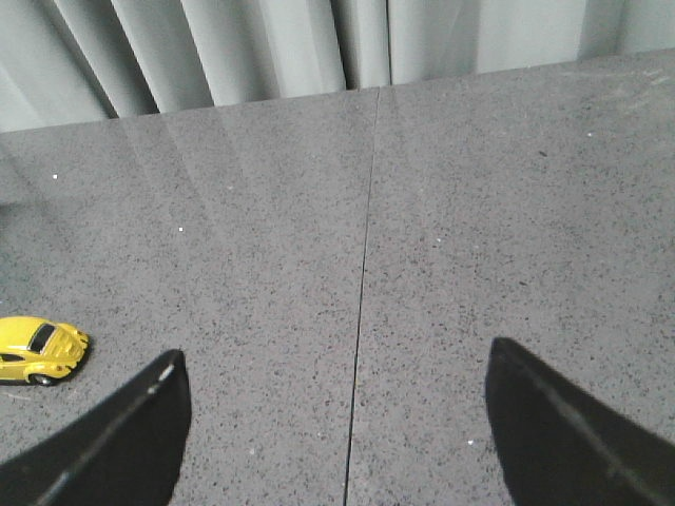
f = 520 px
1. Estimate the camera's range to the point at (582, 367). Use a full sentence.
From the viewpoint of this photo, the point at (582, 367) is 33.4 cm away.
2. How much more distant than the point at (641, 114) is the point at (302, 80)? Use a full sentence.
The range offset of the point at (302, 80) beyond the point at (641, 114) is 16.4 cm.
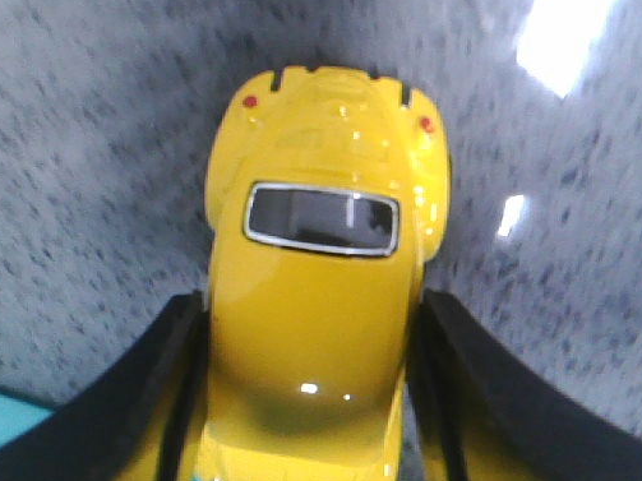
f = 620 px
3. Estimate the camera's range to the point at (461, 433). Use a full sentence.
From the viewpoint of this photo, the point at (461, 433) is 9.3 cm away.
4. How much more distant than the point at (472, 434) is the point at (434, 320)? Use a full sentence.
The range offset of the point at (434, 320) beyond the point at (472, 434) is 2.1 cm.
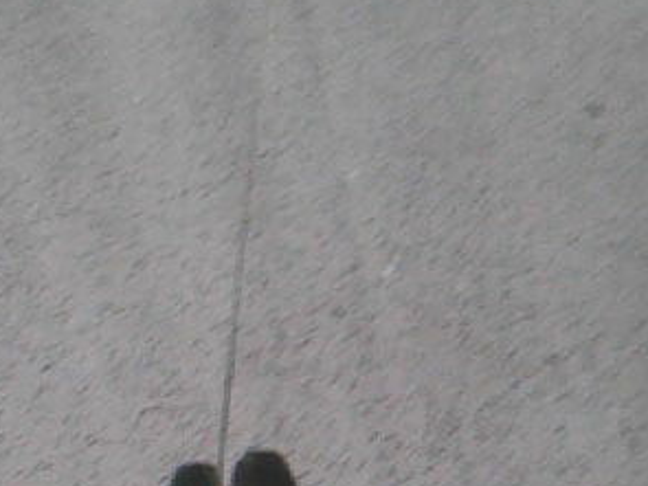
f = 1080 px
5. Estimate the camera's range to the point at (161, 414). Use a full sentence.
From the viewpoint of this photo, the point at (161, 414) is 40.8 cm away.
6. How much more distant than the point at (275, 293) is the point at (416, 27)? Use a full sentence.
The range offset of the point at (416, 27) beyond the point at (275, 293) is 16.8 cm.
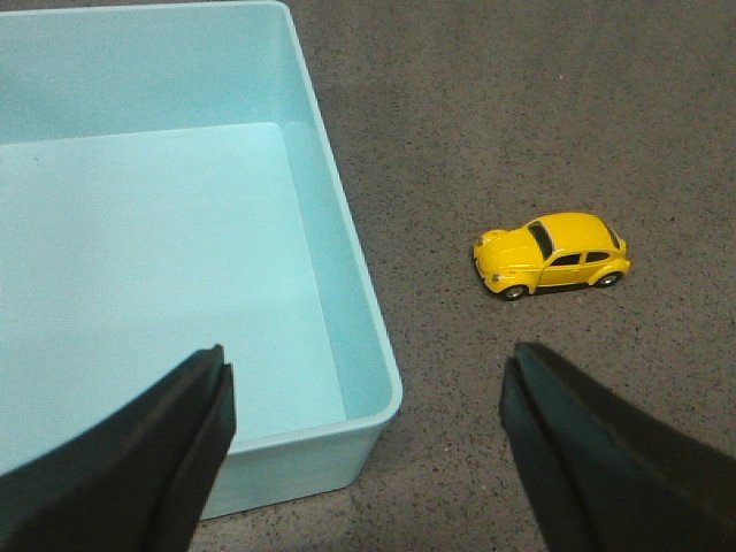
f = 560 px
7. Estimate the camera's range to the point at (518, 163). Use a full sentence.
From the viewpoint of this photo, the point at (518, 163) is 46.4 cm away.
